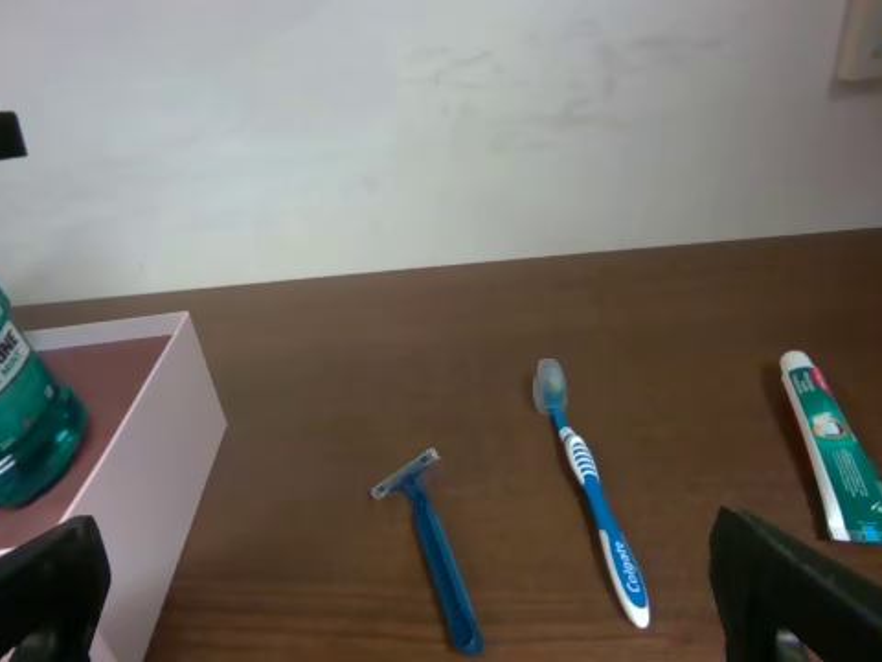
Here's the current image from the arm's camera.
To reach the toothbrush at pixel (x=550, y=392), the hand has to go right.
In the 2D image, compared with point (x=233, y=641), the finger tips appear higher.
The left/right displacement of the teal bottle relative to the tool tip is 22.4 cm to the left.
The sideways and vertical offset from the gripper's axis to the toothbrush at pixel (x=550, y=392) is 10.1 cm to the right and 12.6 cm down.
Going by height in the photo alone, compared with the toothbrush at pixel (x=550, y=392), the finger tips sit lower.
